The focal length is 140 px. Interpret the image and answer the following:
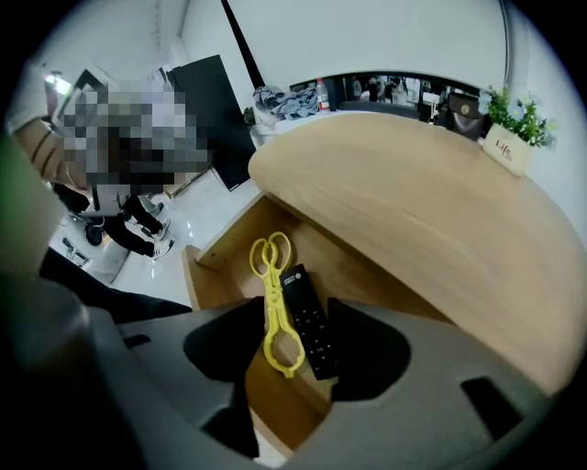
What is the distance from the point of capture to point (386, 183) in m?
0.126

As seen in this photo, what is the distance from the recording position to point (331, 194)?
0.134 metres

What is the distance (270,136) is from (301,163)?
46.46 inches

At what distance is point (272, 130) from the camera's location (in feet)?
3.251

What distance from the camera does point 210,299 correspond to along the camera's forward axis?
18.4 centimetres

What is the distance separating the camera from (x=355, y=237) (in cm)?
9.9

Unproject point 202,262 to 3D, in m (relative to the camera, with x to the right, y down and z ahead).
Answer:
(-0.170, 0.059, 0.227)

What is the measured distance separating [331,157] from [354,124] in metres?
0.207

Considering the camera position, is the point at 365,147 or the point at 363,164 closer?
the point at 363,164

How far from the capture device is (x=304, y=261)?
0.224 metres

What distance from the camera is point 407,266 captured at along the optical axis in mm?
75

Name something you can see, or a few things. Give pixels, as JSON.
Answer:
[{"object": "black remote control", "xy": [307, 318]}]

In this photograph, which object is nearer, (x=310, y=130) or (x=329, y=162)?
(x=329, y=162)

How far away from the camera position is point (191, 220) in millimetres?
1106

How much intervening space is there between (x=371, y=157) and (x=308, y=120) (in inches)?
33.03

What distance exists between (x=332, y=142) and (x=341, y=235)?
200 millimetres

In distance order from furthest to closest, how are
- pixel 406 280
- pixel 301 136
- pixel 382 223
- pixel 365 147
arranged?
pixel 301 136 → pixel 365 147 → pixel 382 223 → pixel 406 280

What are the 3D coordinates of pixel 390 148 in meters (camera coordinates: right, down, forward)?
(0.150, -0.129, 0.171)
